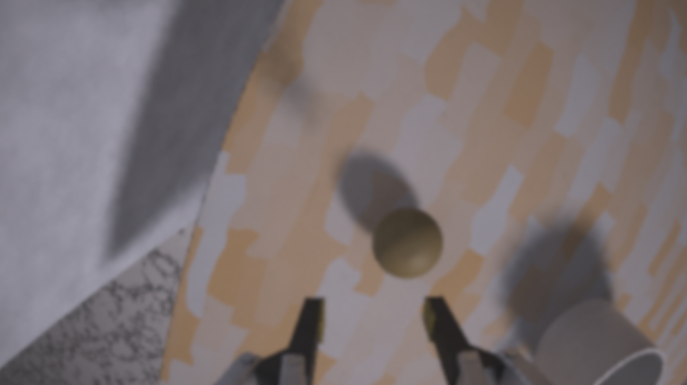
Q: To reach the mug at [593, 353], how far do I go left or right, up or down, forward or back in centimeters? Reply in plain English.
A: The hand-frame displacement from the fingertips to the mug at [593, 353] is 15.9 centimeters right, 6.9 centimeters down and 2.4 centimeters forward.
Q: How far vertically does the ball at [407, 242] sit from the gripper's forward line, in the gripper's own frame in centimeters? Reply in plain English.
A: In end-effector coordinates, the vertical delta from the gripper's pointing axis to the ball at [407, 242] is 1.4 centimeters up.
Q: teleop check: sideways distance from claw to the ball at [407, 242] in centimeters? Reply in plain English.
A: To be in line with the ball at [407, 242], the fingertips should slide 2.0 centimeters right.
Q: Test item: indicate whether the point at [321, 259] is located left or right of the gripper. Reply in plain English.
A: In the photo, the point at [321, 259] is found to the left of the gripper.
